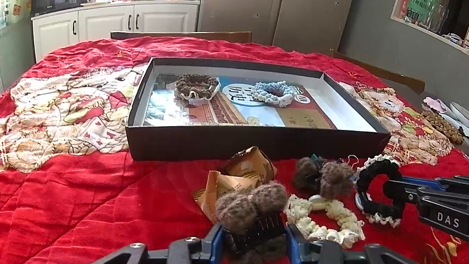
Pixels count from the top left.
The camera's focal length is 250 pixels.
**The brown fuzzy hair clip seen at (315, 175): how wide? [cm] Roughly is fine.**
3

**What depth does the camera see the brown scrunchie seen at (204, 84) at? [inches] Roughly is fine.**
14

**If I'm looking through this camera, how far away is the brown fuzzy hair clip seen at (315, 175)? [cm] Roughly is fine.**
23

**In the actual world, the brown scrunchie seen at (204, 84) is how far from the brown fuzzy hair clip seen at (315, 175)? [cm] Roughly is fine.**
22

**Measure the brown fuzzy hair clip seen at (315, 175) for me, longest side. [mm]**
58

